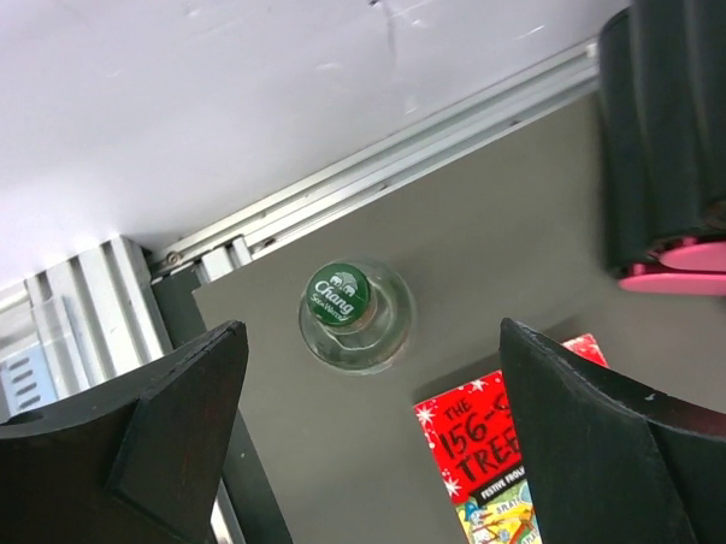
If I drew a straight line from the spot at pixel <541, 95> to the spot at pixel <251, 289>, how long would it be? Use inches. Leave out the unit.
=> 12.0
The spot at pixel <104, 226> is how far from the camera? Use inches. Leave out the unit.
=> 14.9
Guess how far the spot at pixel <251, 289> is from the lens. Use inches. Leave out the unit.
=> 14.8
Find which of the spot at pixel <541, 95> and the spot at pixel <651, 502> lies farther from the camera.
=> spot at pixel <541, 95>
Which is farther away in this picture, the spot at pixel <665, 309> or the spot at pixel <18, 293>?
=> spot at pixel <18, 293>
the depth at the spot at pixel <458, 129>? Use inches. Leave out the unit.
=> 16.3
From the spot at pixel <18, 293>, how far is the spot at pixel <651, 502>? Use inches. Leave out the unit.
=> 18.3
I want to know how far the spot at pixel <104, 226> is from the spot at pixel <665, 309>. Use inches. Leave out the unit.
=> 17.2
